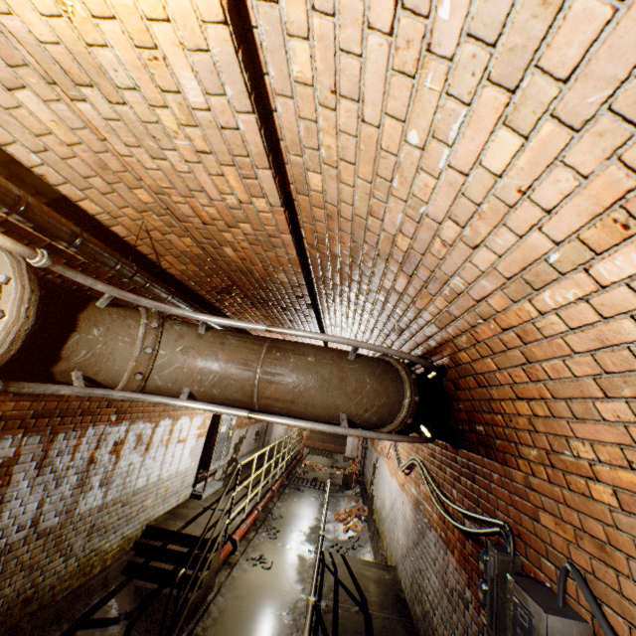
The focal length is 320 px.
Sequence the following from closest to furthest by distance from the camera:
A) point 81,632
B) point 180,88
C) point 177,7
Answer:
point 177,7, point 180,88, point 81,632

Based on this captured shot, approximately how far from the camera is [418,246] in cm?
168

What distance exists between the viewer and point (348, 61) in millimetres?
1023

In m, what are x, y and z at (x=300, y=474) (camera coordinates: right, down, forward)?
(-0.85, 7.64, 15.52)

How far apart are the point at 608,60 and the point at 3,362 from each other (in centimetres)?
194

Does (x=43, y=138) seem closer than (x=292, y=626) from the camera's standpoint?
Yes

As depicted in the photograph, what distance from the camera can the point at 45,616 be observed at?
12.3ft

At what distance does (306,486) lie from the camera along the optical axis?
534 inches

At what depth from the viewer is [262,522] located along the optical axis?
9.06 m

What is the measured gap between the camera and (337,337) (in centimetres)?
186

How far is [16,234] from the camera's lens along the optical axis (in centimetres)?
211

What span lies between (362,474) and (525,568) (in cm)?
1294

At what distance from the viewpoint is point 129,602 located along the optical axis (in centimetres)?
471

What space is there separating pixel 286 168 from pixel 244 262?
1.24m

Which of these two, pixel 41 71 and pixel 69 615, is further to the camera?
pixel 69 615

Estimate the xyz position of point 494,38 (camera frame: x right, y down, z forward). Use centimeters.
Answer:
(42, -66, 75)

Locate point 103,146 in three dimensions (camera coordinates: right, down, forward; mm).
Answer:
(-1161, -930, 1725)

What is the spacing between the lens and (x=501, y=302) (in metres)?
1.46

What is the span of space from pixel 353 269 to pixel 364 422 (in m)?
1.18

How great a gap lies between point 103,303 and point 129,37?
1.13m

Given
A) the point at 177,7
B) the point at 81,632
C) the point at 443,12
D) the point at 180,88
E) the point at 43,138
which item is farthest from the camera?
the point at 81,632

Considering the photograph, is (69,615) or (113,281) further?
(69,615)

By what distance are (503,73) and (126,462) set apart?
242 inches
